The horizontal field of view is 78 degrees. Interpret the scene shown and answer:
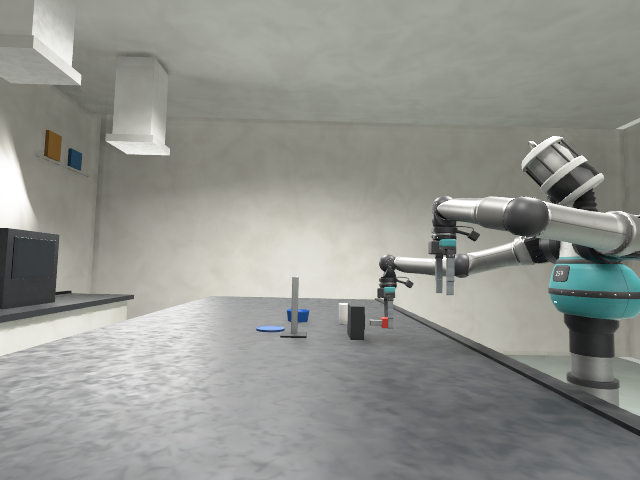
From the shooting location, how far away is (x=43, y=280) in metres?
3.355

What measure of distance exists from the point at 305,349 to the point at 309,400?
1.562ft

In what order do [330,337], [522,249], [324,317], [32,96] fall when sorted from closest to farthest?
1. [522,249]
2. [330,337]
3. [324,317]
4. [32,96]

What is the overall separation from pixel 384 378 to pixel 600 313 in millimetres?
581

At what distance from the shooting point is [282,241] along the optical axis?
5471 millimetres

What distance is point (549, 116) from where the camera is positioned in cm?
507.5

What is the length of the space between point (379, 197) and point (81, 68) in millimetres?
3778

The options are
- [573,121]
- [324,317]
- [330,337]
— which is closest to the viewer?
[330,337]

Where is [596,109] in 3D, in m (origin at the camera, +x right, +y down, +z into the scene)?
(3.355, -1.584, 4.825)

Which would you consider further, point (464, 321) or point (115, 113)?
point (464, 321)

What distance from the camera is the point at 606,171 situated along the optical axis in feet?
18.478

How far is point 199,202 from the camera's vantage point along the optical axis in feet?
17.993

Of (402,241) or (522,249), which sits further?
(402,241)

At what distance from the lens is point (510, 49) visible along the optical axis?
3566 mm

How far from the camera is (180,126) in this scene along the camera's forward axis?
5.551 m

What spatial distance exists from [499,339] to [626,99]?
3.267m

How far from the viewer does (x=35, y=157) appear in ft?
13.939

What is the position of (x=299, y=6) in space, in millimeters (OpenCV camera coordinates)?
(-157, -1788, 3044)

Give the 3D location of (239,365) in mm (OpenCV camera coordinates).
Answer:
(-208, 324, 1026)

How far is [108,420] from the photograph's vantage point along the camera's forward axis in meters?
0.649

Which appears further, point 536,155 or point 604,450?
point 536,155

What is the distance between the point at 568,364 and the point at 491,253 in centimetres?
459.6

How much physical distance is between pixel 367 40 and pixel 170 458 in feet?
11.926
